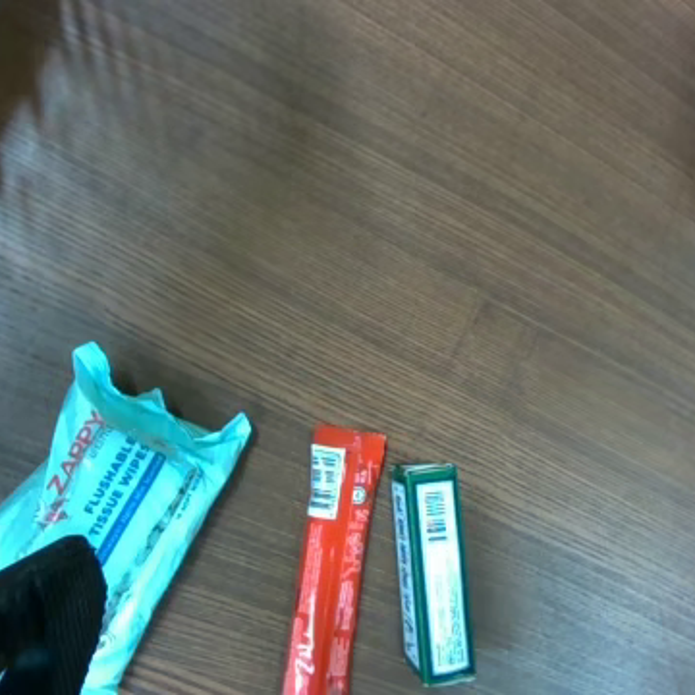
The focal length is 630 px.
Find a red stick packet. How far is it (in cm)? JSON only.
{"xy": [348, 452], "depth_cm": 29.6}
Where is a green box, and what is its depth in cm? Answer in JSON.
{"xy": [439, 639], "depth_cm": 27.3}
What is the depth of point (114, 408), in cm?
24.7
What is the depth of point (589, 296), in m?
0.36
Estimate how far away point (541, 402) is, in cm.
34.3
